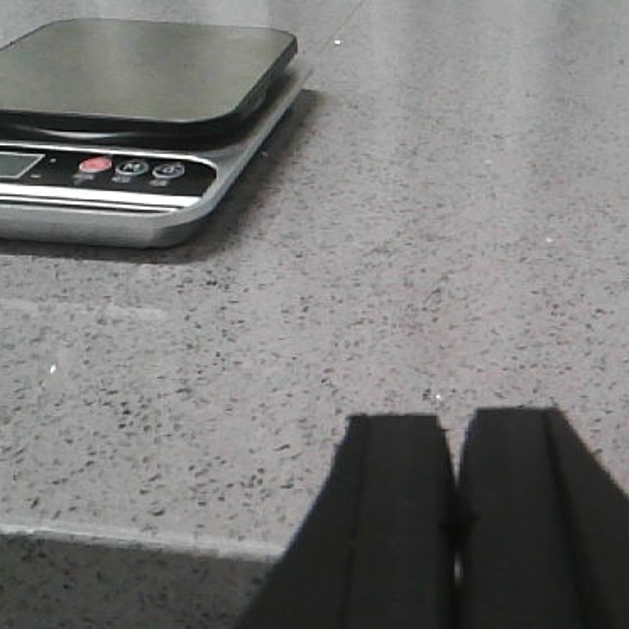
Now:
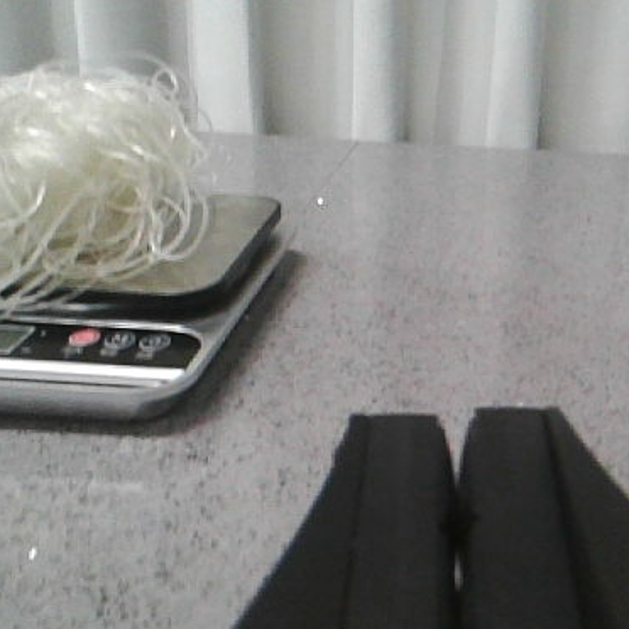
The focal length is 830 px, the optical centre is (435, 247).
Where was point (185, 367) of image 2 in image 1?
[201, 195]
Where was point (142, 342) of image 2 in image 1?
[156, 170]
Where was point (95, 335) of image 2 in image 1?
[106, 163]
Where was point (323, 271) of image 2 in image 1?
[343, 110]
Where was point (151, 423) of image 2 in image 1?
[168, 251]
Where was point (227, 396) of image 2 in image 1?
[246, 227]
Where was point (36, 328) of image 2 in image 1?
[45, 155]
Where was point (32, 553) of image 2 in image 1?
[52, 369]
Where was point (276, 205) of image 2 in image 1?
[291, 38]
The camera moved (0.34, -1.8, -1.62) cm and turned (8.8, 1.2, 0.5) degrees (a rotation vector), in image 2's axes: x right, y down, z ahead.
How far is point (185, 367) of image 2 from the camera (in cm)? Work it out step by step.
Match in image 1: (201, 195)
Lens distortion: small
Without the rotation = (201, 195) rotated by (-8.8, -1.2, -0.5) degrees = (182, 325)
Parallax in y = 325 − 367 = -42 px
Pixels from centre = 325 − 247 = 78 px
Depth = (focal length × move down − pixels from centre × move ahead) ÷ parallax = (830 × (-1.8) − 78 × (-1.62)) ÷ (-42) = (-1494 − (-126.36)) ÷ (-42) = -1367.64 ÷ (-42) = 32.6 cm
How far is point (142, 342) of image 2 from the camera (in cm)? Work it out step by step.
Match in image 1: (156, 170)
Lens distortion: small
Without the rotation = (156, 170) rotated by (-8.8, -1.2, -0.5) degrees = (137, 300)
Parallax in y = 300 − 342 = -42 px
Pixels from centre = 300 − 247 = 53 px
Depth = (focal length × move down − pixels from centre × move ahead) ÷ parallax = (830 × (-1.8) − 53 × (-1.62)) ÷ (-42) = (-1494 − (-85.86)) ÷ (-42) = -1408.14 ÷ (-42) = 33.5 cm
